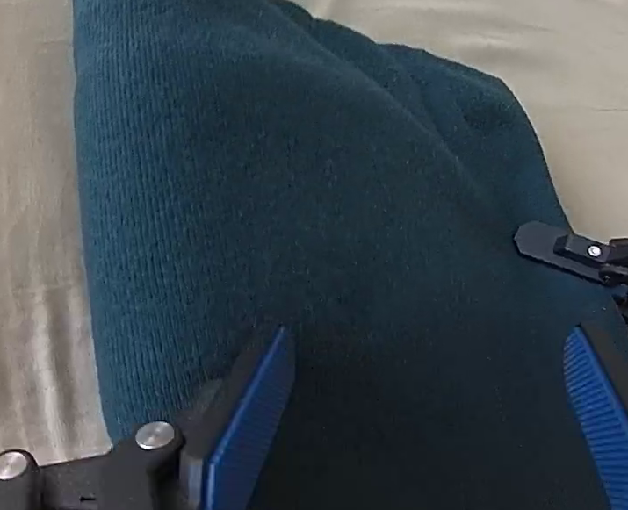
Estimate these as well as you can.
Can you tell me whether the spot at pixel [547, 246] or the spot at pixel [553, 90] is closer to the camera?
spot at pixel [547, 246]
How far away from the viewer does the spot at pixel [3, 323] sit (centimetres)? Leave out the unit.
15.2
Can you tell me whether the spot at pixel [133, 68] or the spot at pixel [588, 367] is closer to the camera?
spot at pixel [588, 367]
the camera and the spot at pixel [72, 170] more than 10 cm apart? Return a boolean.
true
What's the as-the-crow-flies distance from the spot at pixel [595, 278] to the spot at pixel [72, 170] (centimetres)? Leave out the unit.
21.5
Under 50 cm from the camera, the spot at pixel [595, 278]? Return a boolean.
true
